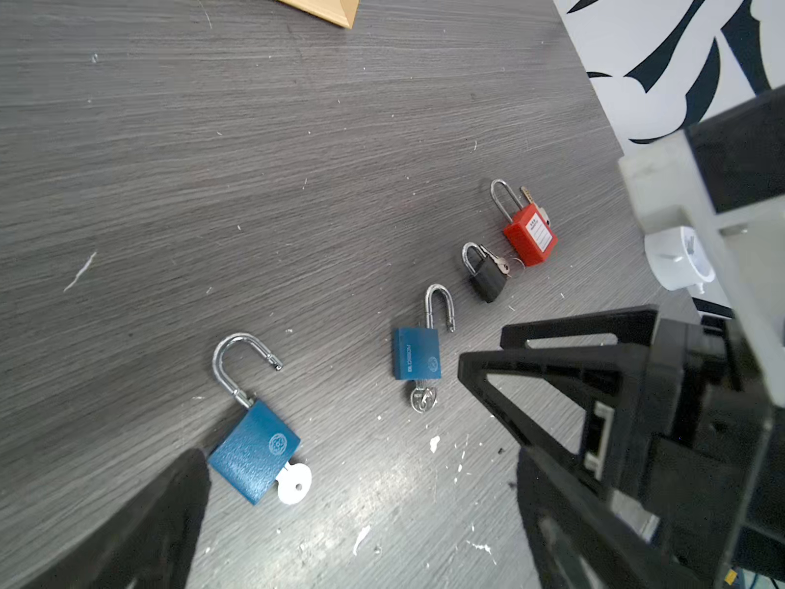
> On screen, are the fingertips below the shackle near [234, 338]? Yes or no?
yes
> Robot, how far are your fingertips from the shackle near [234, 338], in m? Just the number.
0.123
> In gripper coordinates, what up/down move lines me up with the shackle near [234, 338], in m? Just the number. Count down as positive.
0.026
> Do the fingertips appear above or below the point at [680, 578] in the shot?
above
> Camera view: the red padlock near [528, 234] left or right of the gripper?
right
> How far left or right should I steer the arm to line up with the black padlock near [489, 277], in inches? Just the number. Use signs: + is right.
4.7
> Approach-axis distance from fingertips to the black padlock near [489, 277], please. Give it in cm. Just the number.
19.9
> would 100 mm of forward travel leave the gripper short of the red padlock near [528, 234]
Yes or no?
yes
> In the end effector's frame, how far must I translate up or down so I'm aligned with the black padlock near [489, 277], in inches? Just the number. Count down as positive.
1.5
